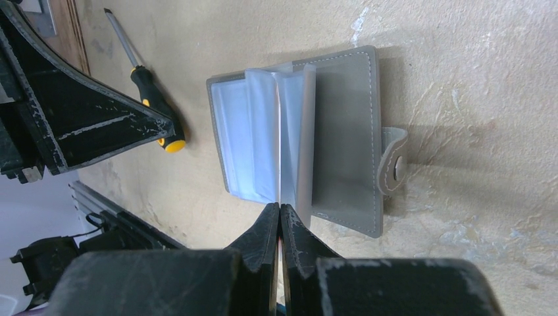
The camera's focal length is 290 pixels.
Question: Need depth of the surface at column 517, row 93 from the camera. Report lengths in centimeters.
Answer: Roughly 12.1 centimeters.

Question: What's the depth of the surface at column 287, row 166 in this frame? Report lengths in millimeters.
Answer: Roughly 185 millimeters.

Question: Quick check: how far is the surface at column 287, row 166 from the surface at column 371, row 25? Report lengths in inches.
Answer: Roughly 3.7 inches.

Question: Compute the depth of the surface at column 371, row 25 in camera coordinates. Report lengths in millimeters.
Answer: Roughly 152 millimeters.

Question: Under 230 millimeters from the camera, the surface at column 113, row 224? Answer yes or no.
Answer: No.

